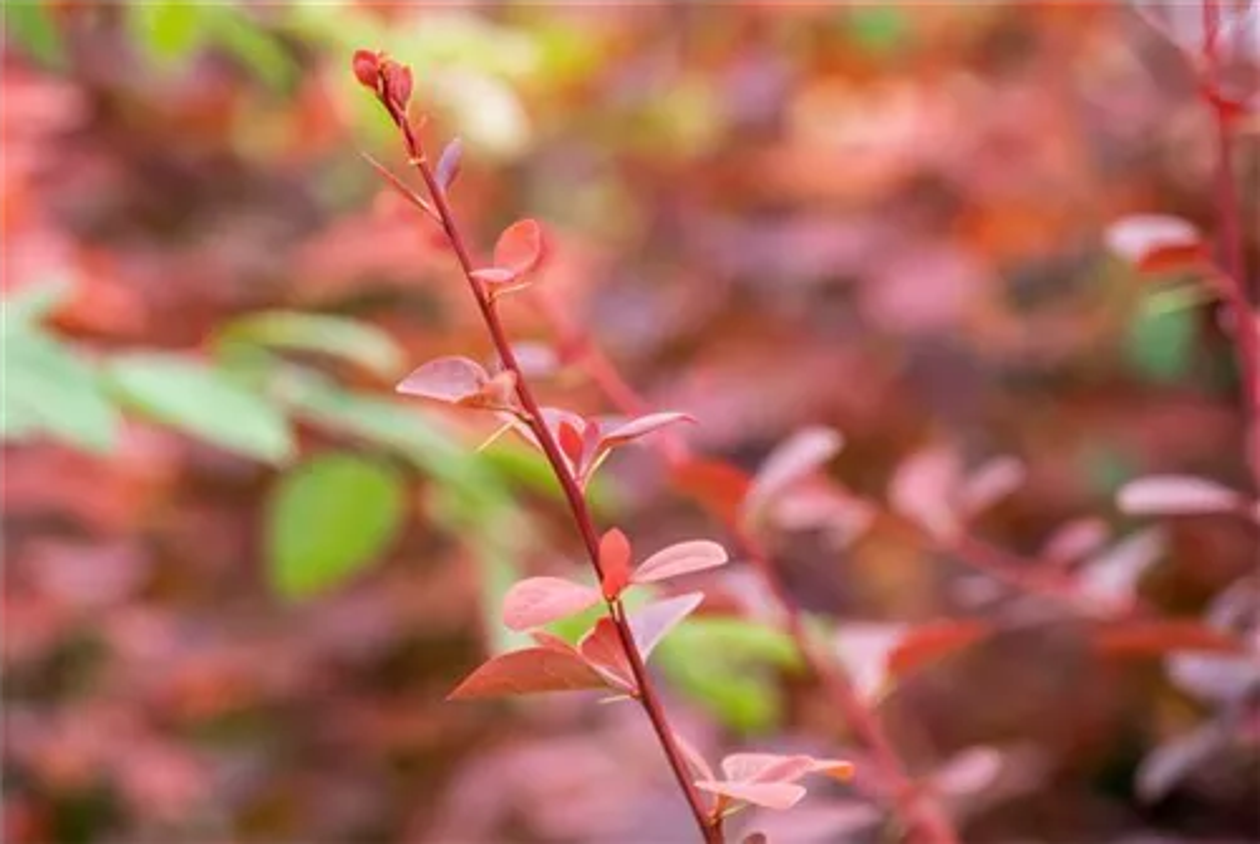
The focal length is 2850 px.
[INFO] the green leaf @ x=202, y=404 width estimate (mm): 14
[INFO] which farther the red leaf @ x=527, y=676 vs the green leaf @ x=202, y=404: green leaf
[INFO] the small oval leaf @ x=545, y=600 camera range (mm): 384
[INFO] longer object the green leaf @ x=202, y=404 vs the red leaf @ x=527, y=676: green leaf
